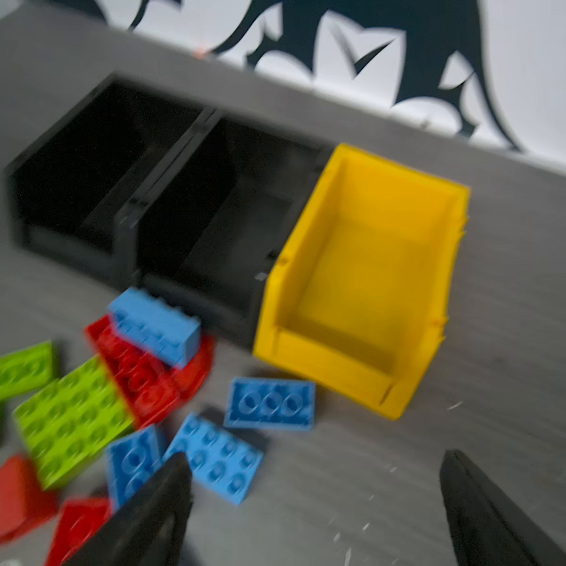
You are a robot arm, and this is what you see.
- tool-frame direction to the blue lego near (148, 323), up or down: down
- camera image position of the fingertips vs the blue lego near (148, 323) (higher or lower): lower
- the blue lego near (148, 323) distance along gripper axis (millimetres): 137
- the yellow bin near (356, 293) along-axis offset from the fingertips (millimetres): 205
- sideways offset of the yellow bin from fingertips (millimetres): right 37
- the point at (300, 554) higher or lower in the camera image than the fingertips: lower
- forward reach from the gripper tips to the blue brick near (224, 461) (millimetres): 88
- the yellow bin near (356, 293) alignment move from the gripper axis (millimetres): right 37 and down 56
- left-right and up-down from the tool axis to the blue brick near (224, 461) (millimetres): left 66 and down 118
